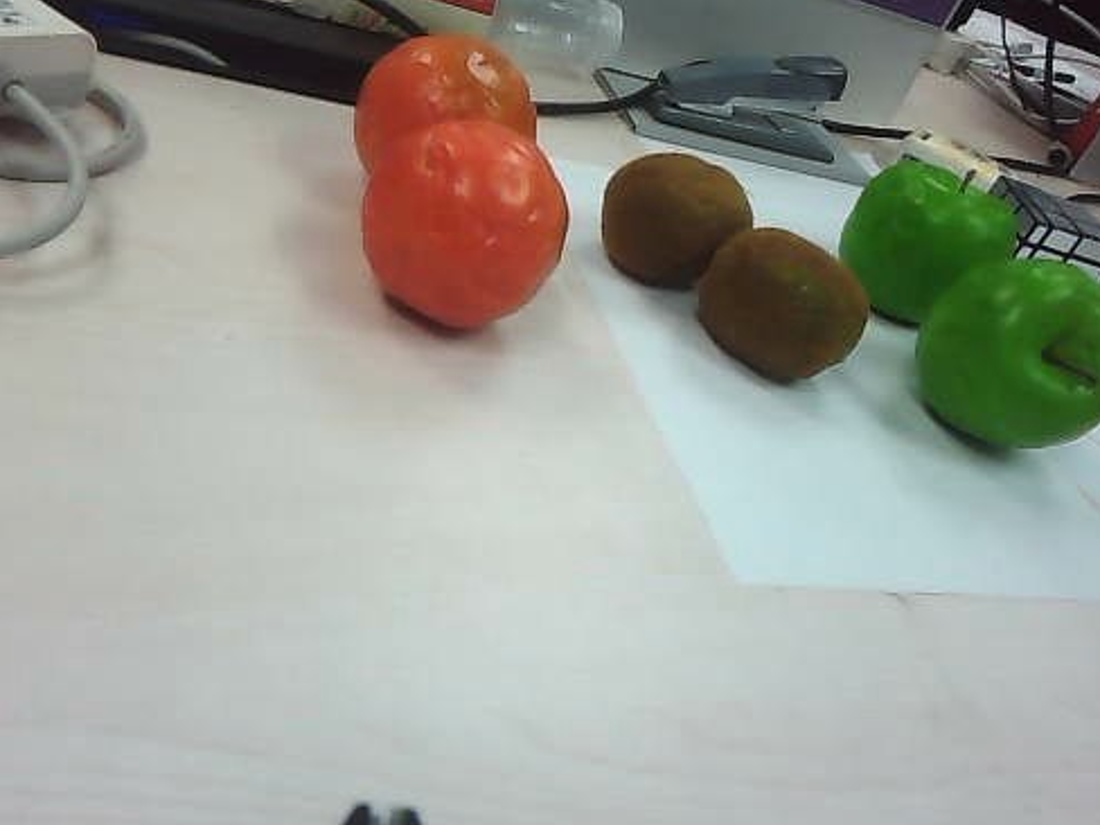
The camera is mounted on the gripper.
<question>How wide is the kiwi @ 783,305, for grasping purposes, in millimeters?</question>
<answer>Approx. 68 millimeters.</answer>
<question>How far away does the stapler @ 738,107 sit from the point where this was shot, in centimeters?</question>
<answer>Approx. 65.2 centimeters.</answer>
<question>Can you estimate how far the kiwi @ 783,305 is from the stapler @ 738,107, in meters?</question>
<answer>Approx. 0.278 meters.</answer>
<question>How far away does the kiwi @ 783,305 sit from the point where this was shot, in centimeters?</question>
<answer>Approx. 42.2 centimeters.</answer>
